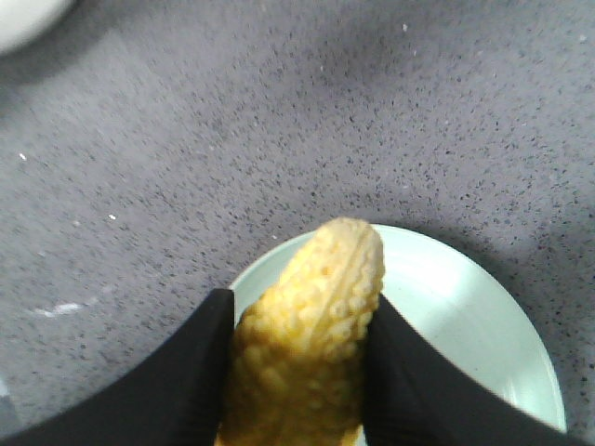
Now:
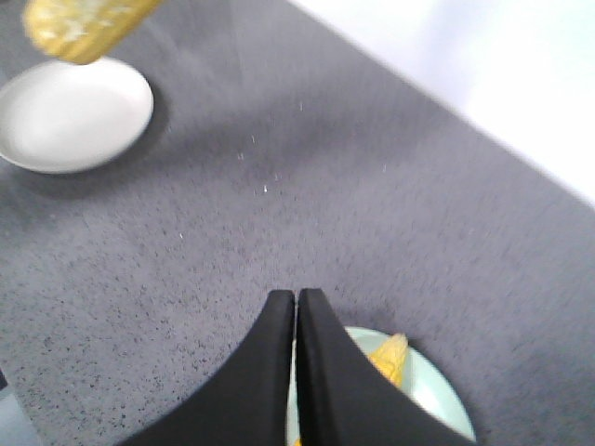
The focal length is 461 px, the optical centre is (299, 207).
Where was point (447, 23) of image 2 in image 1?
out of view
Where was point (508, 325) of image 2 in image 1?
out of view
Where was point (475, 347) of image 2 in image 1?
[572, 237]
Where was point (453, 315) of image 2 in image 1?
[536, 189]
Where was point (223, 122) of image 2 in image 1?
out of view
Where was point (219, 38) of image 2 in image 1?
out of view
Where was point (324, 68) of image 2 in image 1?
out of view
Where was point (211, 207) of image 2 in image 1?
[173, 64]
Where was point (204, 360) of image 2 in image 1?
[170, 276]
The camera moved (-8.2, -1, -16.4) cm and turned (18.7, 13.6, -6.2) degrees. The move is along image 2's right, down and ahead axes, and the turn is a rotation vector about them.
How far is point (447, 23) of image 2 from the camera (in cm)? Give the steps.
In image 1: out of view, so can't triangulate
Depth by eye ≈ 56.4 cm
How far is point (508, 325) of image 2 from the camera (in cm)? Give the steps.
In image 1: out of view, so can't triangulate
Depth by eye ≈ 45.9 cm
